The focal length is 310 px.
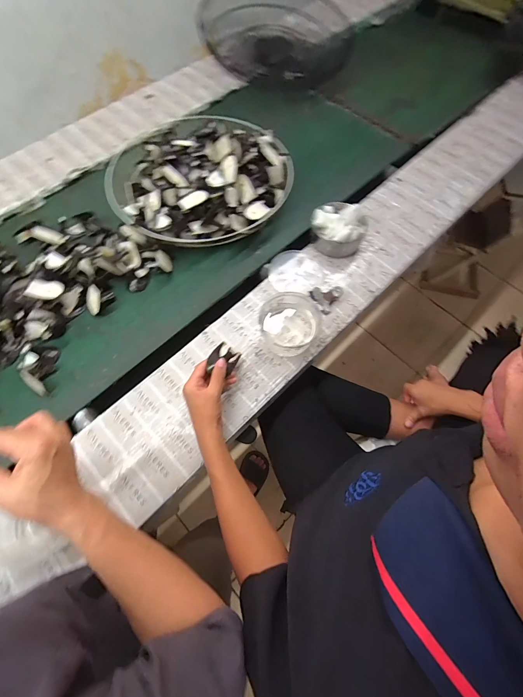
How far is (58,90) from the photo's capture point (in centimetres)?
163.7

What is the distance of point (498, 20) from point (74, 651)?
223.7 centimetres

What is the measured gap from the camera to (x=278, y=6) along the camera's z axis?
109.5cm

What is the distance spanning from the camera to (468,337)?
1.593m

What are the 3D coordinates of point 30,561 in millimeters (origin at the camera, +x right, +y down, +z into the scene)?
(-343, 317, 460)

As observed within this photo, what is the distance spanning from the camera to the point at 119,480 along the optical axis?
528 mm

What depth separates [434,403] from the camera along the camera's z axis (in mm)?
624

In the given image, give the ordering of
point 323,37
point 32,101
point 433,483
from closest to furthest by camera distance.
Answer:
point 433,483 → point 323,37 → point 32,101

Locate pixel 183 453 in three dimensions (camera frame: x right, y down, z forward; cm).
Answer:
(-13.7, 18.5, 54.6)

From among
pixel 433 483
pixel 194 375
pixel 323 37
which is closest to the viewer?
pixel 433 483

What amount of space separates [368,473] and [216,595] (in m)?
0.231

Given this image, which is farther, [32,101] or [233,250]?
[32,101]

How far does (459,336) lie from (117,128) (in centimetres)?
178.4

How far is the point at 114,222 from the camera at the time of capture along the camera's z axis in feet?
2.527

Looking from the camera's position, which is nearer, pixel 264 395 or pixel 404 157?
pixel 264 395

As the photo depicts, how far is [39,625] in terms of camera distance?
0.264 meters

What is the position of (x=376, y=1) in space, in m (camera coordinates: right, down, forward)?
(0.478, -1.440, 1.285)

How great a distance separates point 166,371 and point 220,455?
0.702 ft

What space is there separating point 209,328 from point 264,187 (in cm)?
37.5

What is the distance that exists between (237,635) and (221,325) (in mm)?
475

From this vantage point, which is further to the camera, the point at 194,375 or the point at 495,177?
the point at 495,177

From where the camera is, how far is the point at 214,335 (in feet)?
2.081

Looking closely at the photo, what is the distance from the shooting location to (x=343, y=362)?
1521 mm
